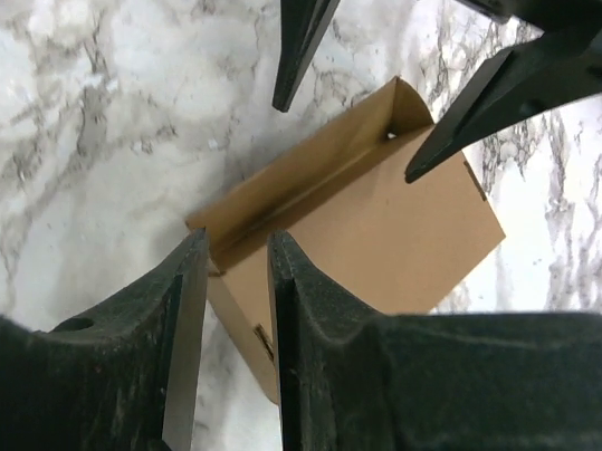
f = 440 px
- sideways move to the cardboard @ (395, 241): Right 88 millimetres.
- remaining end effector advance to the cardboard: 55 millimetres.
